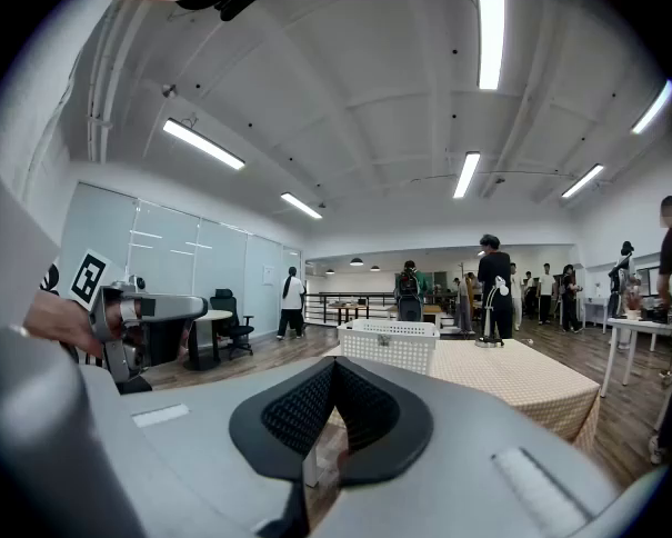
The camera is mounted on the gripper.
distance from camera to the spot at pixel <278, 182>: 136.8 inches
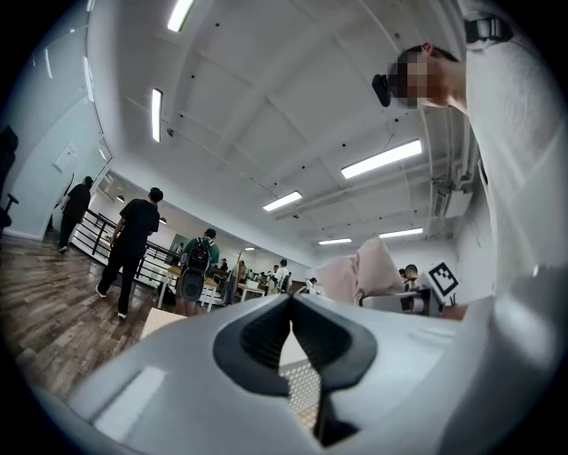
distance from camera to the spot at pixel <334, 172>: 110.6 inches
